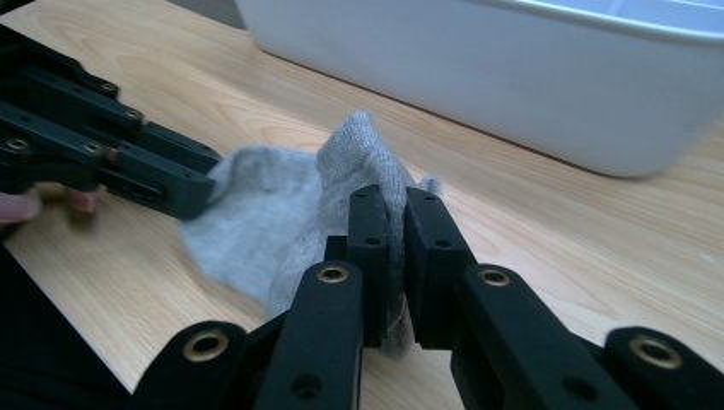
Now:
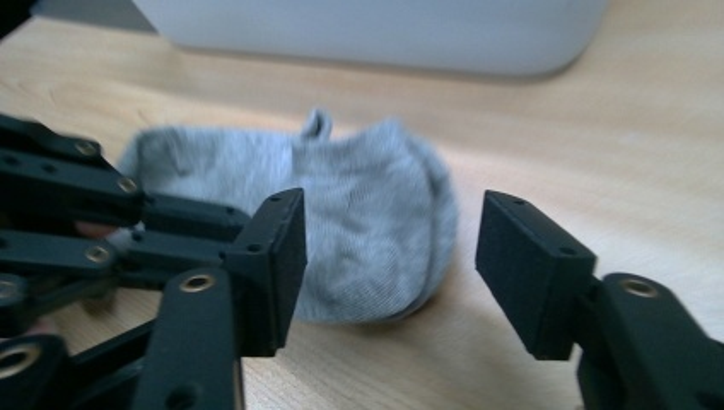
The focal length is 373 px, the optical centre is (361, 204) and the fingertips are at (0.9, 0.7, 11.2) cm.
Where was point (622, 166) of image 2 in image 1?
[701, 283]
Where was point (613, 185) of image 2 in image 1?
[693, 299]
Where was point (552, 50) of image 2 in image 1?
[646, 163]
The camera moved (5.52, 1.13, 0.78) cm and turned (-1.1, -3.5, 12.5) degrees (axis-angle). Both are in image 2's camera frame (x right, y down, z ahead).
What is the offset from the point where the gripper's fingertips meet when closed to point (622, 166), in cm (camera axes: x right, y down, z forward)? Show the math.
In image 1: (701, 283)
Lens distortion: small
With the camera's turn undone = (701, 283) rotated by (1.1, 3.5, -12.5) degrees = (753, 198)
Parallax in x = 753 - 622 = 131 px
Pixels from centre = 753 - 361 = 392 px
Depth = (focal length × move right - pixels from centre × move ahead) / parallax = (373 × 5.52 - 392 × 0.78) / 131 = (2058.96 - 305.76) / 131 = 1753.2 / 131 = 13.4 cm
Right of the camera = (x - centre x) × depth / focal length = (622 - 361) × 13.4 / 373 = 9.4 cm
Down from the camera = (y - centre y) × depth / focal length = (166 - 204) × 13.4 / 373 = -1.4 cm
From the fingertips = (right, down, depth) - fingertips = (9.4, -1.4, 13.4) - (0.9, 0.7, 11.2) = (8.5, -2.1, 2.2) cm
Between the fingers? no
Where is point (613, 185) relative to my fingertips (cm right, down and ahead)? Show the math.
In image 1: (693, 299)
Lens distortion: small
With the camera's turn undone = (693, 299) rotated by (1.1, 3.5, -12.5) degrees = (748, 216)
Parallax in x = 748 - 613 = 135 px
Pixels from centre = 748 - 361 = 387 px
Depth = (focal length × move right - pixels from centre × move ahead) / parallax = (373 × 5.52 - 387 × 0.78) / 135 = (2058.96 - 301.86) / 135 = 1757.1 / 135 = 13.0 cm
Right of the camera = (x - centre x) × depth / focal length = (613 - 361) × 13.0 / 373 = 8.8 cm
Down from the camera = (y - centre y) × depth / focal length = (185 - 204) × 13.0 / 373 = -0.7 cm
From the fingertips = (right, down, depth) - fingertips = (8.8, -0.7, 13.0) - (0.9, 0.7, 11.2) = (7.9, -1.4, 1.8) cm
Between the fingers? no
